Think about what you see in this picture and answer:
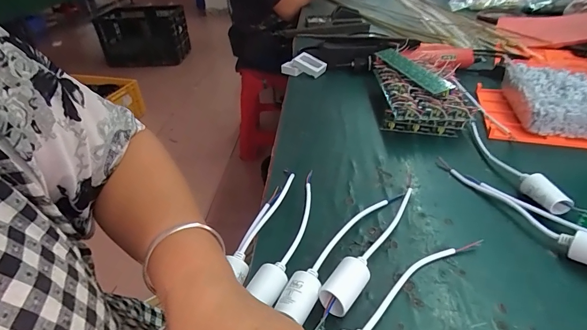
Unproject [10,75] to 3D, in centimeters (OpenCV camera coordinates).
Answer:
(-16.7, -5.2, 20.7)

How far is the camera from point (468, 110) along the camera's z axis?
49.4 centimetres

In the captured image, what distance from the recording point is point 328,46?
0.759m

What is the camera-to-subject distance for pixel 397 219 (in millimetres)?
376

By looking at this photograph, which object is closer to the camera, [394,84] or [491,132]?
[491,132]

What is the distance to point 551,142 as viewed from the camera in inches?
19.19

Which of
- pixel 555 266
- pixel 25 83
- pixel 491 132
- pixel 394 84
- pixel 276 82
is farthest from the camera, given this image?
pixel 276 82

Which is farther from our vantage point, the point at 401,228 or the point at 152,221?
the point at 401,228

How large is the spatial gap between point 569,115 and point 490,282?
0.953 ft

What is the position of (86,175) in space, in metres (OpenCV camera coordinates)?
(-0.155, 0.008, 0.264)

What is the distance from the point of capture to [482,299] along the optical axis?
0.297m

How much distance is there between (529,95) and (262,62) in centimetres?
129.1

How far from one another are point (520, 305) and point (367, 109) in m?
0.369

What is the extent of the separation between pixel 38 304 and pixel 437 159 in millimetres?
436

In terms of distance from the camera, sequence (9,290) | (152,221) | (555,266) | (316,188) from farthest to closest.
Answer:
(316,188), (555,266), (152,221), (9,290)

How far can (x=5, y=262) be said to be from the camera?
16.3 centimetres

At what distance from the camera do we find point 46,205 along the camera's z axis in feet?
0.680

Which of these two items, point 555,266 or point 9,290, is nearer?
point 9,290

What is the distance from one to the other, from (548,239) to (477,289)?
99 millimetres

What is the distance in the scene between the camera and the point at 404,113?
0.496m

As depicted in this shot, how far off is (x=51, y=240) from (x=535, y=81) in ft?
2.009

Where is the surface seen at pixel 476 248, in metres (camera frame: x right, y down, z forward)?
(0.177, 0.080, 0.339)

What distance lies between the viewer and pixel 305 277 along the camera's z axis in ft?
0.960
